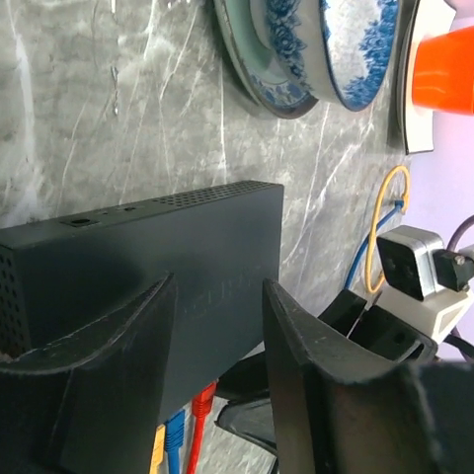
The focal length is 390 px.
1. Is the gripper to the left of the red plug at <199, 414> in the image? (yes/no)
No.
